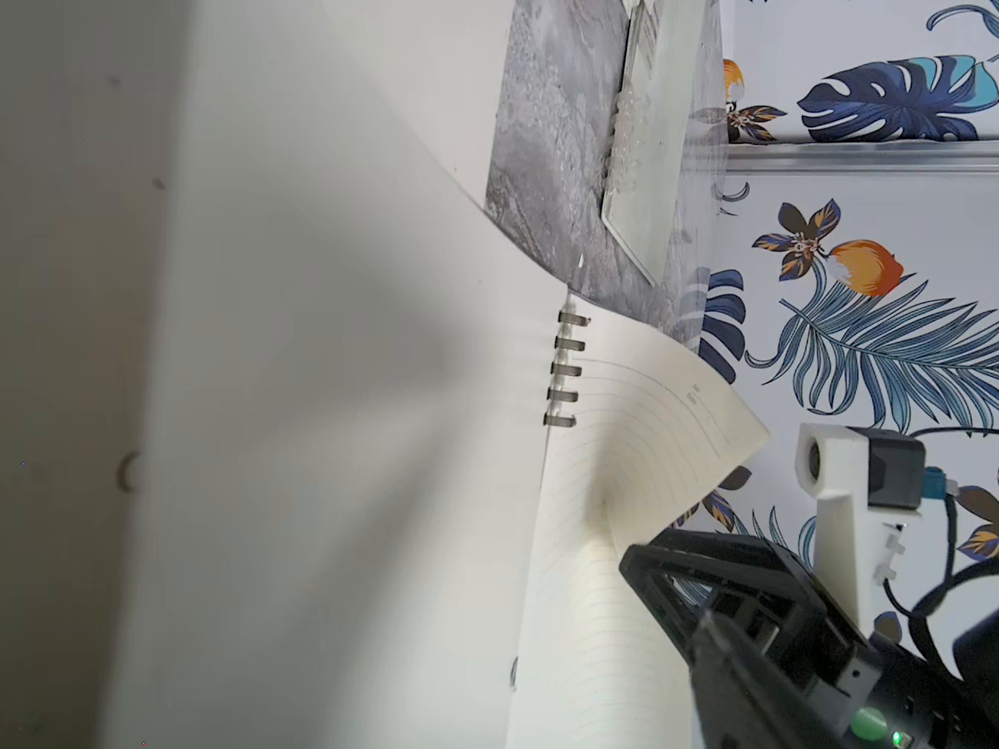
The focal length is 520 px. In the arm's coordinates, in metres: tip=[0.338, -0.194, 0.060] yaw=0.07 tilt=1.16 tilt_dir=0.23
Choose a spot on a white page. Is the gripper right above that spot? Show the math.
White page: at (306, 705)
Going straight down, the gripper lands at: (339, 574)
Error right in the image ≈ -0.030 m
Error up in the image ≈ 0.008 m (as if seen from straight overhead; perspective puts the point's pixel below the landing spot)
Image right, in the arm's axes = (cos(yaw), sin(yaw)) = (cos(0.07), sin(0.07)) = (0.998, 0.070)
Image up, in the arm's axes = (-sin(yaw), cos(yaw)) = (-0.070, 0.998)
Move = error right * image right + error up * image up = -0.030 * (0.998, 0.070) + 0.008 * (-0.070, 0.998) = (-0.030, 0.006) m
Goal = tip + move = (0.338, -0.194) + (-0.030, 0.006) = (0.308, -0.188) m
Distance to move = sqrt((-0.030)^2 + 0.006^2) = 0.031 m
Lined up (within 0.02 m)? 0.031 >= 0.02, so no
